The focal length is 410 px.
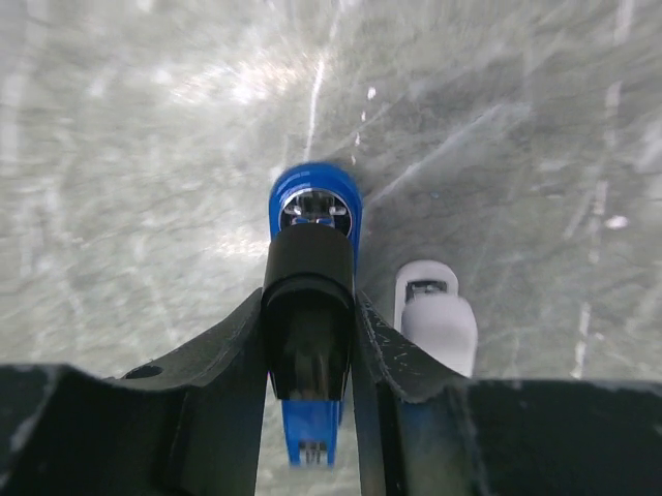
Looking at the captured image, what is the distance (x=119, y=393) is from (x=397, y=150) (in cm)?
16.0

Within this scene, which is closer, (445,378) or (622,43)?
(445,378)

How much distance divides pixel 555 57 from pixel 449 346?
126mm

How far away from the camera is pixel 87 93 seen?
181mm

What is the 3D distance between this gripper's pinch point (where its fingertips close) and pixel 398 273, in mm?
65

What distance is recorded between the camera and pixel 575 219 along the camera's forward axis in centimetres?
18.6

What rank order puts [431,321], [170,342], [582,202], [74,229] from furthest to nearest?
[170,342] → [74,229] → [582,202] → [431,321]

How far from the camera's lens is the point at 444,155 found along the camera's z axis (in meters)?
0.18

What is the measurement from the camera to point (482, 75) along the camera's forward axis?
16.8cm

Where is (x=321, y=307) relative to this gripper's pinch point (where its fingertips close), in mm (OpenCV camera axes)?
(3, -2, -34)

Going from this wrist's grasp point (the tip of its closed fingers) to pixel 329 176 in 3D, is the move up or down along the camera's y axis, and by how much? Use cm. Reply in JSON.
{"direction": "up", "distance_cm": 4.5}

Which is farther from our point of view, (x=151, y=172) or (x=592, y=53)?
(x=151, y=172)

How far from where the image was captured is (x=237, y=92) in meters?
0.18

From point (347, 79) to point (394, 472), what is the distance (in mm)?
153

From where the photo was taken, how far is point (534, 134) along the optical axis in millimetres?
175

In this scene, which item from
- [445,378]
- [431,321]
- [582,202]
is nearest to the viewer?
[445,378]

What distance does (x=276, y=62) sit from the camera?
0.564 ft

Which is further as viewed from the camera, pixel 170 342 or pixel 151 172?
pixel 170 342

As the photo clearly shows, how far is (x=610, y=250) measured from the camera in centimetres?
19.0

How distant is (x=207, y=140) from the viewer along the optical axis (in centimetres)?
18.5

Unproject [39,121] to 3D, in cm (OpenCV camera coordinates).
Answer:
(-13.5, -6.0, 18.7)

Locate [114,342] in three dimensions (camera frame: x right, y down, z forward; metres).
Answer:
(-0.122, 0.052, 0.227)

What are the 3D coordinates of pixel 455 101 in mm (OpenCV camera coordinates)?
(54, -64, 173)

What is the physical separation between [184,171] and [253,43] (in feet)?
0.21

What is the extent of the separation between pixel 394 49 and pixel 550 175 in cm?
8.9

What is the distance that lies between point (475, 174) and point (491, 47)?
0.05 m

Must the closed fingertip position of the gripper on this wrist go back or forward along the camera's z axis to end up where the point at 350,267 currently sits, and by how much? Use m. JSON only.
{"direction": "back", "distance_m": 0.024}
